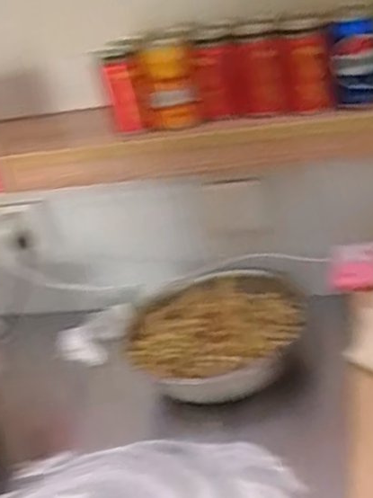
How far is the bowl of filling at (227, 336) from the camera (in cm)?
90.7
